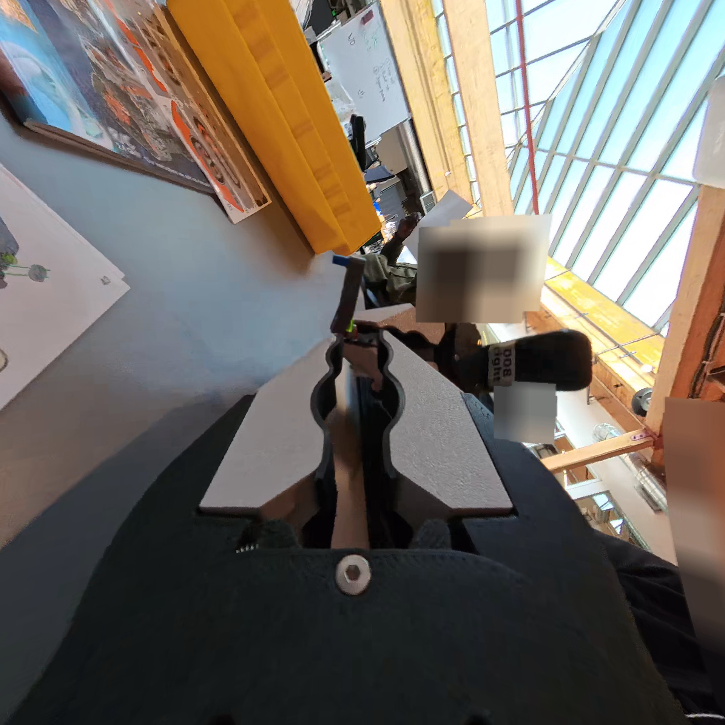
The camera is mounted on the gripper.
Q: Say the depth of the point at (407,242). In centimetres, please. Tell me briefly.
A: Approximately 147.6 centimetres.
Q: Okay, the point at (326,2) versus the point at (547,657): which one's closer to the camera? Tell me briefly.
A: The closer one is the point at (547,657).
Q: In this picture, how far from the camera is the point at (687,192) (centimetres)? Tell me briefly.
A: I'd say 441.2 centimetres.
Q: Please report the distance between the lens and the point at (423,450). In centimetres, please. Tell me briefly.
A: Depth: 7.6 centimetres.
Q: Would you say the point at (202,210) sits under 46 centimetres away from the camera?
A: Yes
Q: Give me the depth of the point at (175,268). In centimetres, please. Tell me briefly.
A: Roughly 15.6 centimetres.
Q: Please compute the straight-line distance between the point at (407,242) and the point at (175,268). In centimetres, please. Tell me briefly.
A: I'd say 145.8 centimetres.
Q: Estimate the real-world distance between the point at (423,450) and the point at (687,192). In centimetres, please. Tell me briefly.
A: 686.4 centimetres or so.
